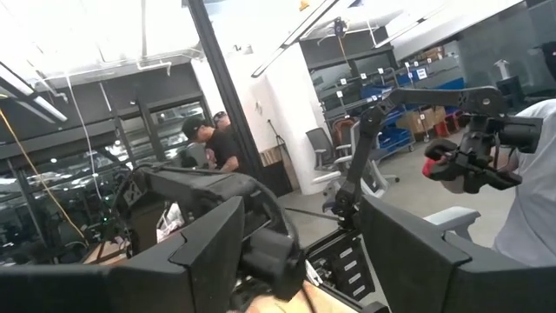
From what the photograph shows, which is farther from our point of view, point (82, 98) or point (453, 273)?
point (82, 98)

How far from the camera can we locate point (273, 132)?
457.8cm

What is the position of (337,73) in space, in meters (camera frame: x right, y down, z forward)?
(0.966, -1.448, 4.736)

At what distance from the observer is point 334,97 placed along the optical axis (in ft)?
15.252

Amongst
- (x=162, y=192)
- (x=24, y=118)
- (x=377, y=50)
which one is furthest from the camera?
(x=377, y=50)

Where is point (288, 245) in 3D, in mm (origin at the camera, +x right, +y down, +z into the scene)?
(11, 105, 341)

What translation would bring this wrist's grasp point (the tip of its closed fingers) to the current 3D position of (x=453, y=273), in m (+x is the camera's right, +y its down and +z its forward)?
(0.026, 0.005, -0.051)

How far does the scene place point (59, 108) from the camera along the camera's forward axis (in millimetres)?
3690

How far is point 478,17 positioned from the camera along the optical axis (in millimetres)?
3951

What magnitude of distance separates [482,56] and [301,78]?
104.05 inches

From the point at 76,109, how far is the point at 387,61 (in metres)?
4.948

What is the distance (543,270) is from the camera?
0.041 metres

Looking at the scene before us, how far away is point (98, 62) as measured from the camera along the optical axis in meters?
3.648

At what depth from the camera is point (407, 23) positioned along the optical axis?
15.190 ft

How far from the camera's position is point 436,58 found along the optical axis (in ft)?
14.663

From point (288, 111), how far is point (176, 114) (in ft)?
5.534

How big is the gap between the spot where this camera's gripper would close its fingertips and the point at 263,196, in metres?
0.281

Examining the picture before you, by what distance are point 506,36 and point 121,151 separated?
214.86 inches

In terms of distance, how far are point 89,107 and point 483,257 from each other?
4683mm

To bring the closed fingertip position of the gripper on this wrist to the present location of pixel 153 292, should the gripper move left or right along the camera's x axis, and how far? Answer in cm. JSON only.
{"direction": "left", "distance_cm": 3.0}

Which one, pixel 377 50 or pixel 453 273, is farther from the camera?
pixel 377 50

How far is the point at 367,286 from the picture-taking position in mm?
925

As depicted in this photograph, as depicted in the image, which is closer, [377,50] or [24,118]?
[24,118]

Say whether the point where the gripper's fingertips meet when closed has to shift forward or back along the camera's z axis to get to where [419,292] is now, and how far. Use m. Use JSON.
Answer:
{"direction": "back", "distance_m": 0.039}

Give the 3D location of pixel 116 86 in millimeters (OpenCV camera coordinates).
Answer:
(-2348, -1047, 4011)

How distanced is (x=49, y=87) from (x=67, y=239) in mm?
2000

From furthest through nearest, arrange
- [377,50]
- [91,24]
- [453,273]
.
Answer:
[377,50] > [91,24] > [453,273]
